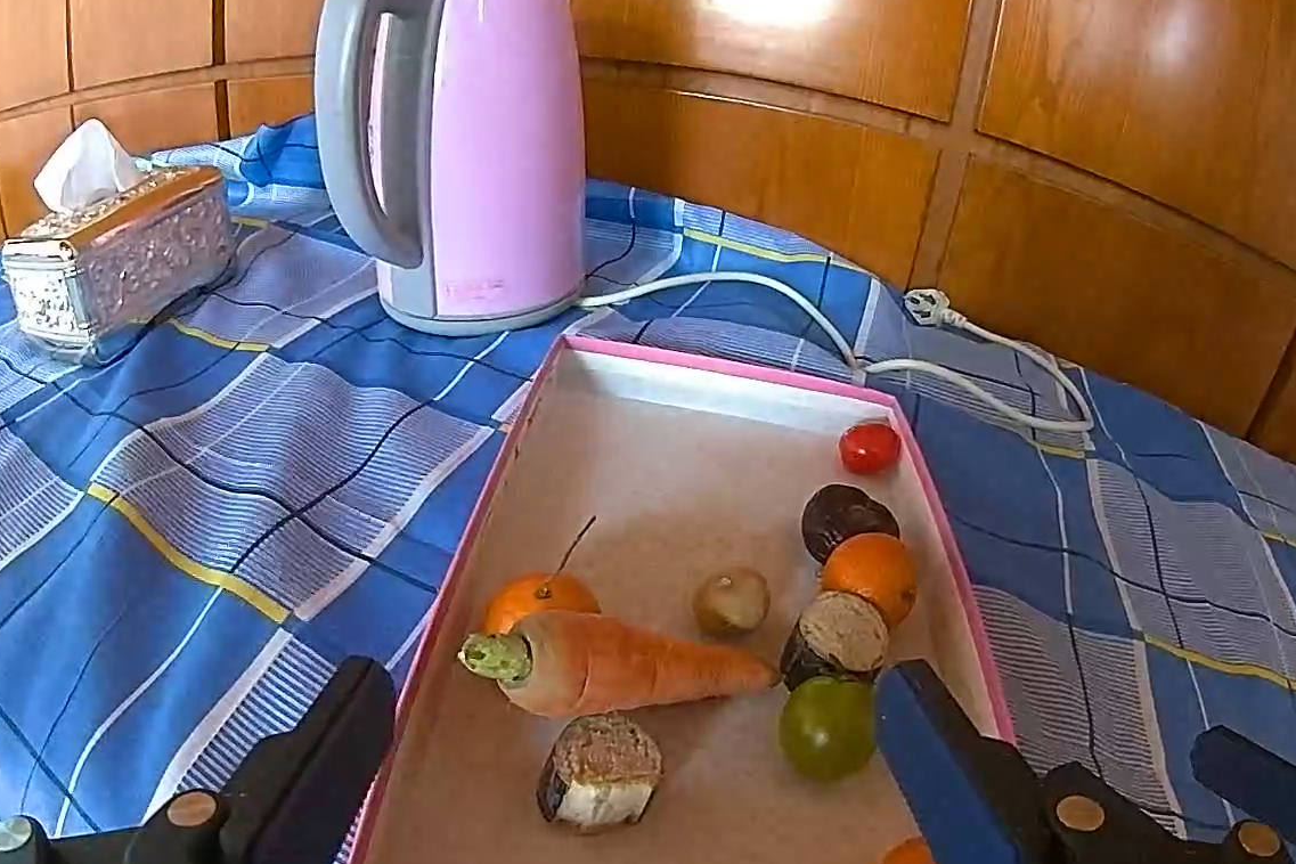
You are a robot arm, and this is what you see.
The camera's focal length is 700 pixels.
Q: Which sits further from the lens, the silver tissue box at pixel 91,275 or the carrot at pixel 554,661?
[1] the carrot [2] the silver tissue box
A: [2]
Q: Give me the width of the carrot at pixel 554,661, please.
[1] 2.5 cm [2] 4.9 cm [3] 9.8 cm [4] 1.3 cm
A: [1]
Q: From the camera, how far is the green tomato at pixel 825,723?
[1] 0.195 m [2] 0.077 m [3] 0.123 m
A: [1]
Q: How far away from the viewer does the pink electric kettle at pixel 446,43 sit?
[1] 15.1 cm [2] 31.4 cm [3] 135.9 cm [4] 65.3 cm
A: [2]
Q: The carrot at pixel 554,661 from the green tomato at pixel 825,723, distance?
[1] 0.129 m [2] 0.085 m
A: [2]
